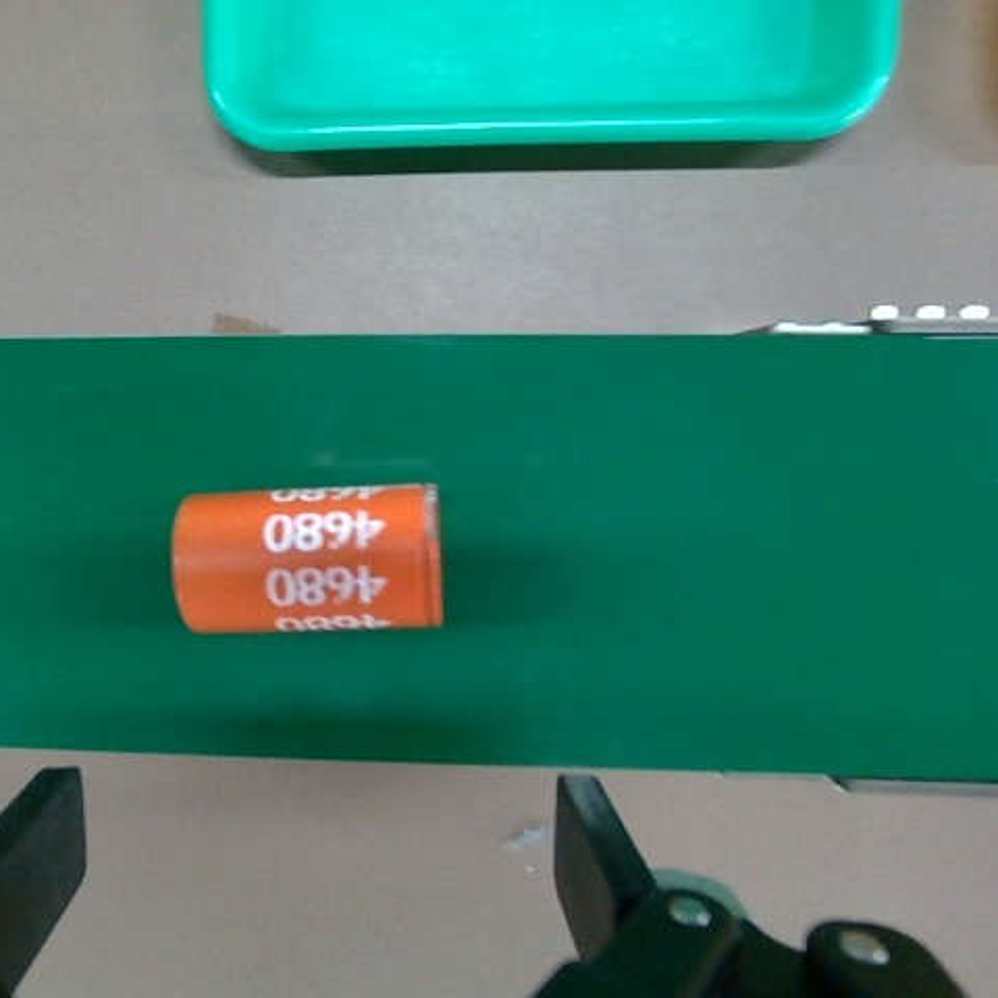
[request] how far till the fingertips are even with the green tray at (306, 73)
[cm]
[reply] 18.7 cm
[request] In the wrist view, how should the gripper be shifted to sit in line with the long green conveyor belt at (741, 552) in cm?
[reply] 13.3 cm to the right, 3.1 cm up
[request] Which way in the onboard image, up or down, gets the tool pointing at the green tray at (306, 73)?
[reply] up
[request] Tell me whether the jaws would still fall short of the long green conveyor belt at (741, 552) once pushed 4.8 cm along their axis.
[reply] yep
